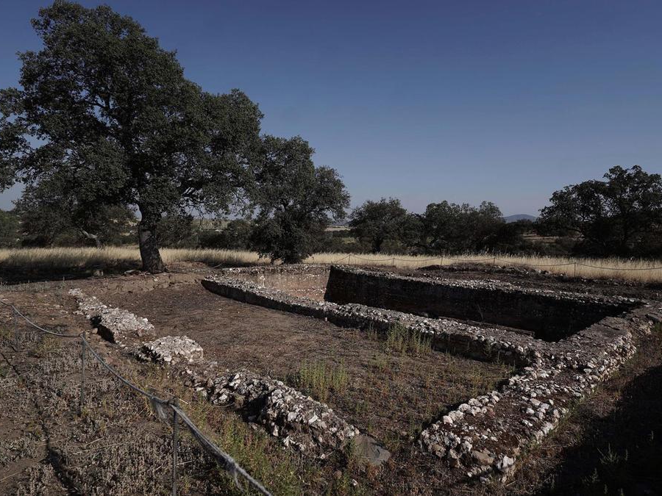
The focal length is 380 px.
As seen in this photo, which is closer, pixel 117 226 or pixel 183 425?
pixel 183 425

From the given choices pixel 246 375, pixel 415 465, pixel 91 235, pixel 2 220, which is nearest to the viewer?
pixel 415 465

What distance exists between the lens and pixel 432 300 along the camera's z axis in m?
14.0

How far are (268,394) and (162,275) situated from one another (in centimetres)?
1154

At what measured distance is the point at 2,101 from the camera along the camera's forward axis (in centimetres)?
1303

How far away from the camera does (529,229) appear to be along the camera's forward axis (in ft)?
109

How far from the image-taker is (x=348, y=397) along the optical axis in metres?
5.80

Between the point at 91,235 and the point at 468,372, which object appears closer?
the point at 468,372

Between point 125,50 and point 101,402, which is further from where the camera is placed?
point 125,50

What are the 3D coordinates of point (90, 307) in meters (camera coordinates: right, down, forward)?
(-6.82, 1.70, 11.11)

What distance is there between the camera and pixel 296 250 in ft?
68.5

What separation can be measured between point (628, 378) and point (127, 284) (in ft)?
49.3

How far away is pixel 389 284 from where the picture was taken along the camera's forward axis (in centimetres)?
1544

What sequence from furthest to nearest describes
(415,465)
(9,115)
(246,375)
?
(9,115) > (246,375) > (415,465)

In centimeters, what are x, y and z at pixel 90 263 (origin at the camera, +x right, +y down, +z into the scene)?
(-1394, 91, 2277)

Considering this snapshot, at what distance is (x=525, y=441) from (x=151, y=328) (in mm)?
8047

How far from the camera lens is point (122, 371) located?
6.43 meters

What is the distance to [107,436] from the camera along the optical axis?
461 centimetres

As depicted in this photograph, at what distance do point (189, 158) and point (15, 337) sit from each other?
8.27 m

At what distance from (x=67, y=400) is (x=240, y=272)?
38.7 feet

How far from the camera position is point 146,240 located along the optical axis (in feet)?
52.2

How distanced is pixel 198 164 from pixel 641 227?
27836 mm

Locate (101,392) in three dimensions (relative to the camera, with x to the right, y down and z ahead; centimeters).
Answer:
(-333, 211, 569)
